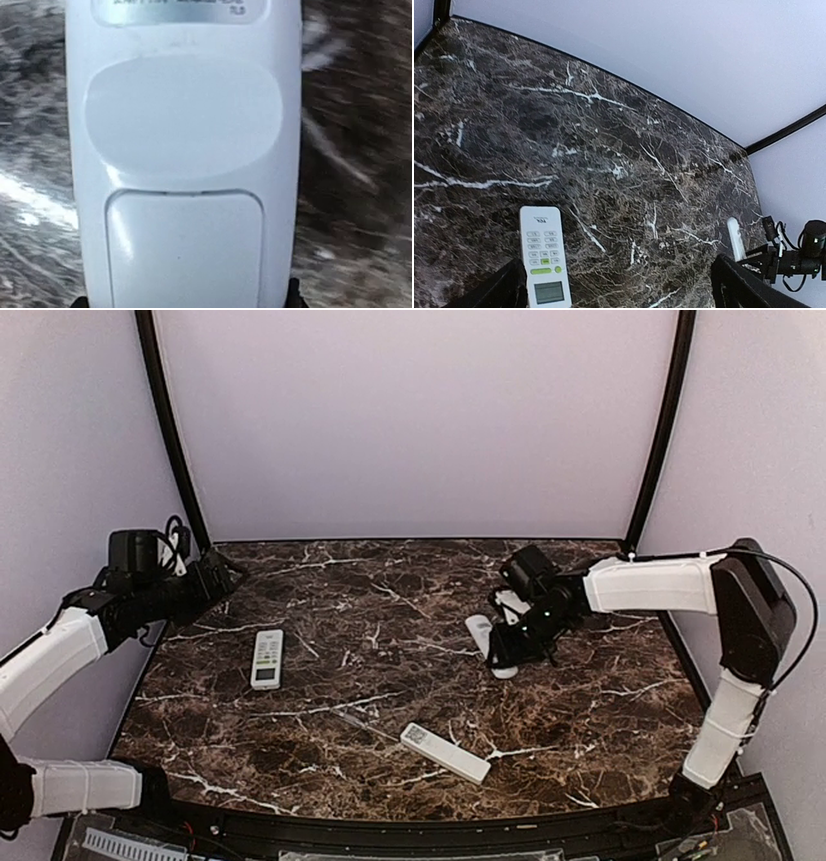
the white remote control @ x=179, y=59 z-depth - 6.3 cm
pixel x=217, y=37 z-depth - 6.2 cm
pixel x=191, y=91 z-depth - 6.5 cm
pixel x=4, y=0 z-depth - 13.1 cm
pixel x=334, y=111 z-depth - 12.1 cm
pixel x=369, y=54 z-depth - 11.6 cm
